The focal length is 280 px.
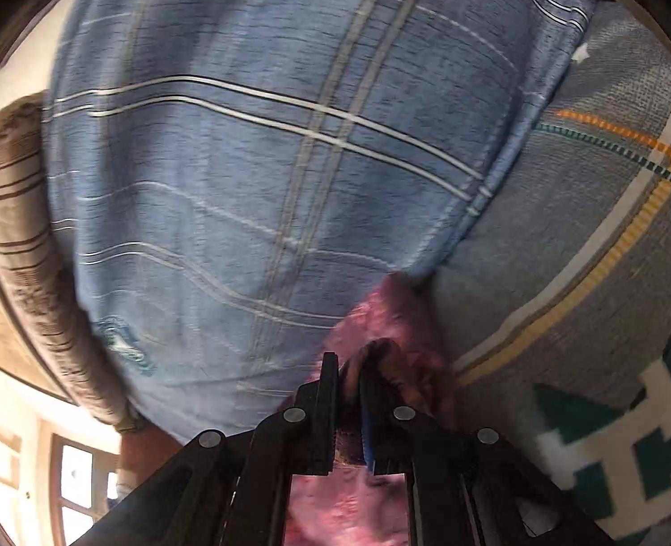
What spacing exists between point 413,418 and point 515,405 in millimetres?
56

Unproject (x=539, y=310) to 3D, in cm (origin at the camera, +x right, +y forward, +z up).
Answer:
(8.6, 9.3, -1.5)

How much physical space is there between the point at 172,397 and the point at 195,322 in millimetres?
287

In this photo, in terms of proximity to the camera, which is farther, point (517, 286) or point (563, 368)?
point (517, 286)

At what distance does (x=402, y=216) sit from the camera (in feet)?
0.531

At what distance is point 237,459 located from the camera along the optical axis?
59 mm

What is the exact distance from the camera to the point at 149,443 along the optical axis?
0.619 m

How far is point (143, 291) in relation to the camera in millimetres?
242

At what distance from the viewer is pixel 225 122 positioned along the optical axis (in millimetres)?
135

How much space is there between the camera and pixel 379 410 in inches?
3.12

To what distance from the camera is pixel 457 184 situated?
0.143 metres

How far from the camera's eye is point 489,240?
134 millimetres

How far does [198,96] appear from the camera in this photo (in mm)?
125

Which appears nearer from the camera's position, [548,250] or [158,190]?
[548,250]

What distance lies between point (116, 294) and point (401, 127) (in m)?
0.343

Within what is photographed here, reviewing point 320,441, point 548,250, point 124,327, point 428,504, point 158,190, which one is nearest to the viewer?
point 428,504

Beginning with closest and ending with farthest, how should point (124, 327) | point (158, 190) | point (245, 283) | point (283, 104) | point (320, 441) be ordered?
point (320, 441)
point (283, 104)
point (158, 190)
point (245, 283)
point (124, 327)

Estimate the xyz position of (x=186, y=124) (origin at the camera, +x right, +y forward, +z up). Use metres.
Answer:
(-0.093, 0.136, 0.094)

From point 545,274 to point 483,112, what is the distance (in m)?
0.091

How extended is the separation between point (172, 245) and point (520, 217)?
24.1cm

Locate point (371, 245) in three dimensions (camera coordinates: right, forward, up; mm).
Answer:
(23, 177, 18)

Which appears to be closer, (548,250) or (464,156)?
(548,250)

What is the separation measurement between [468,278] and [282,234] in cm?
12.0
